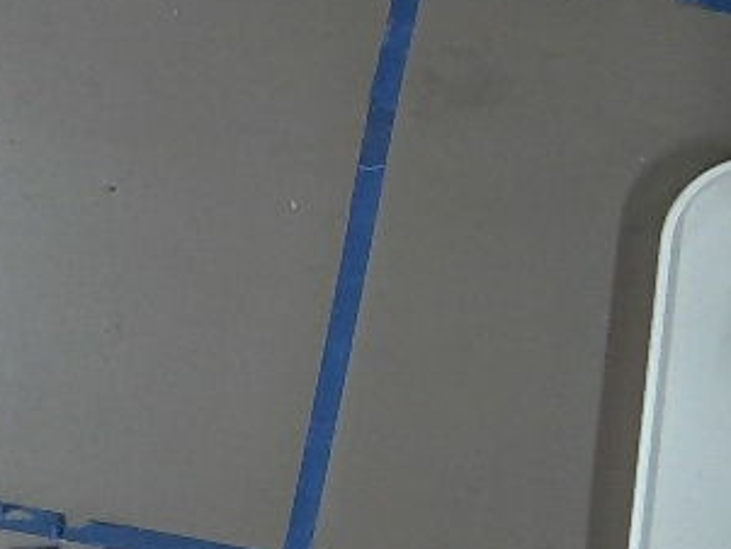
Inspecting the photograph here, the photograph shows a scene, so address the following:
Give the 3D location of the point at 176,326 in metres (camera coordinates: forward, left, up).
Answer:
(0.414, 0.069, -0.019)

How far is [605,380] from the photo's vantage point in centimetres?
42.4

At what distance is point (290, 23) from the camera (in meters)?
0.399

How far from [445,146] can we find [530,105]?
34mm

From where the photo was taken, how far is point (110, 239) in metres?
0.408

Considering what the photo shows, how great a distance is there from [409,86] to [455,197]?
0.144 ft

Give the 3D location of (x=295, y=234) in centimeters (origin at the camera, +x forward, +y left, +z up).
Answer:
(41.1, 2.6, 1.5)

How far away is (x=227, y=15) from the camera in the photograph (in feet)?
1.304

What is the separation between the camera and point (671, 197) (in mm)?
415

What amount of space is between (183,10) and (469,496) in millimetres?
207

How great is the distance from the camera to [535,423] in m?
0.425

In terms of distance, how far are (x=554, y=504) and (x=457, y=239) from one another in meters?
0.105

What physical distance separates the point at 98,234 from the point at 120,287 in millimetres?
21

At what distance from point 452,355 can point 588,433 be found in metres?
0.058

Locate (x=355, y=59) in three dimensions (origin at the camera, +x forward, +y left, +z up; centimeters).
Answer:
(40.2, 0.3, 7.8)

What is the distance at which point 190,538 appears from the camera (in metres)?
0.426

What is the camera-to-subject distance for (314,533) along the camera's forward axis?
1.404ft

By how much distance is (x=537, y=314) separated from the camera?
41.9 centimetres
